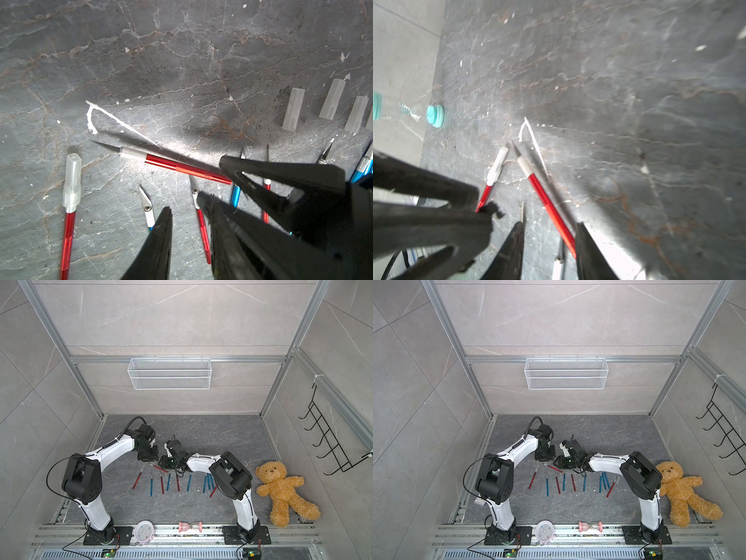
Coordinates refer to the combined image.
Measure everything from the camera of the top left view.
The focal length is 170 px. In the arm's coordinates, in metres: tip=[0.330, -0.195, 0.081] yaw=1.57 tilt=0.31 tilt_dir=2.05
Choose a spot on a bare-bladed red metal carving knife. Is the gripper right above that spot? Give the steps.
Bare-bladed red metal carving knife: at (175, 164)
Where the gripper would land: (171, 156)
Gap right in the image ≈ 0.003 m
Gap up in the image ≈ -0.007 m
Image right, in the arm's axes = (cos(yaw), sin(yaw)) = (cos(1.57), sin(1.57)) = (0.001, 1.000)
Image up, in the arm's axes = (-sin(yaw), cos(yaw)) = (-1.000, 0.001)
Move = gap right × image right + gap up × image up = 0.003 × (0.001, 1.000) + (-0.007) × (-1.000, 0.001) = (0.007, 0.003) m
New position = tip + move = (0.330, -0.195) + (0.007, 0.003) = (0.337, -0.192) m
Length of the move = √(0.007² + 0.003²) = 0.008 m
Lined up (within 0.02 m)? 0.008 < 0.02, so yes
